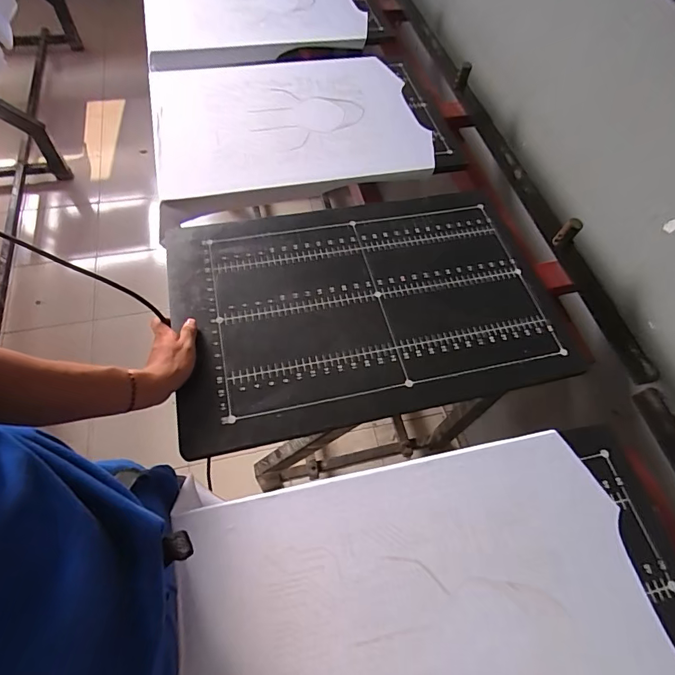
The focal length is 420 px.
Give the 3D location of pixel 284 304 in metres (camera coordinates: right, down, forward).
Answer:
(-0.083, -0.051, 0.666)

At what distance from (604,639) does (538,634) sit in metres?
0.076

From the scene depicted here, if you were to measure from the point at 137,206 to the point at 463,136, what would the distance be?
7.219ft

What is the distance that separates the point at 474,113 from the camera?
0.993 meters

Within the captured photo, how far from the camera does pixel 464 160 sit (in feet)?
2.896

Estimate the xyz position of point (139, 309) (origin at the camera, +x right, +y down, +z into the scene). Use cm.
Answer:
(-97.3, -13.9, 207.7)

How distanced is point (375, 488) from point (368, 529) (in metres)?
0.048

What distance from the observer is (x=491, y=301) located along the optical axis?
0.695 metres

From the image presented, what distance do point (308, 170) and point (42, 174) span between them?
2.025 m

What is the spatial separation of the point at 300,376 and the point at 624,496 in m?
0.458

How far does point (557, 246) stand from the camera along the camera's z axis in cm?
76.1

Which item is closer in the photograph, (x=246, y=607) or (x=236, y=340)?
(x=246, y=607)

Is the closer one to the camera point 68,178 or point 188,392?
point 188,392

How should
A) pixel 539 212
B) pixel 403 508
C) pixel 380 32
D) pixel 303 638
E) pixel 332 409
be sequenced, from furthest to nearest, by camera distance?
pixel 380 32
pixel 539 212
pixel 332 409
pixel 403 508
pixel 303 638

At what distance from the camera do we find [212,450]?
1.780 feet

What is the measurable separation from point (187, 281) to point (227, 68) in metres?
0.667

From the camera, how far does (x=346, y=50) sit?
108.1 cm

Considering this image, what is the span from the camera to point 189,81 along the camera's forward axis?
982 millimetres

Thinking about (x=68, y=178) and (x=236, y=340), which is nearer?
(x=236, y=340)

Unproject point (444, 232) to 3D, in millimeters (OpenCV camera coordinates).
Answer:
(196, -193, 776)

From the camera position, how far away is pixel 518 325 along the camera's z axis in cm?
67.4

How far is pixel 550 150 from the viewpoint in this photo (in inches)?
37.00

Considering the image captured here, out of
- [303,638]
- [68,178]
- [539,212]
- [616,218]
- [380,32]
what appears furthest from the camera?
[68,178]
